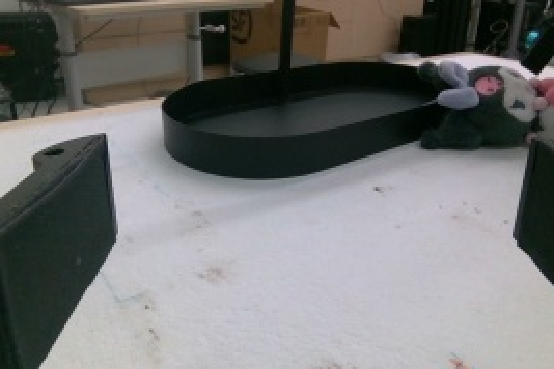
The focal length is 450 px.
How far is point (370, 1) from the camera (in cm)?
327.4
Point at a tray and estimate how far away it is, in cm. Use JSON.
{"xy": [287, 123], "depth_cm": 40.1}
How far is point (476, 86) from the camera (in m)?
0.350
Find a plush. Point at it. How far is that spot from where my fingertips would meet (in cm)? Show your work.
Where the fingertips would meet: at (308, 162), depth: about 11.4 cm
Plush: at (509, 106), depth: about 34.0 cm
Ahead = object depth - fingertip depth = 34.0 - 11.4 = 22.6 cm
Right of the fingertips: about 17.2 cm
Down from the fingertips: about -2.7 cm
Total distance = sqrt(ahead^2 + right^2 + down^2) = sqrt(22.6^2 + 17.2^2 + (-2.7)^2) = 28.5 cm
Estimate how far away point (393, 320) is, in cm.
18.5
